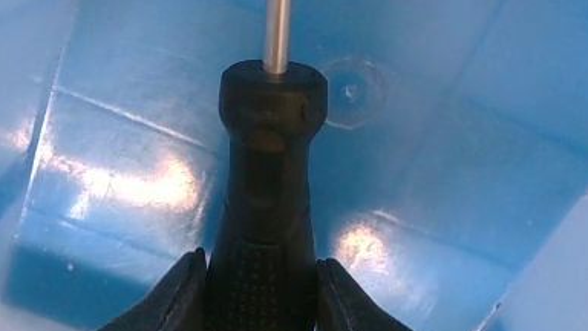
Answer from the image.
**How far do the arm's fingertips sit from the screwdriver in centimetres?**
about 2.0 cm

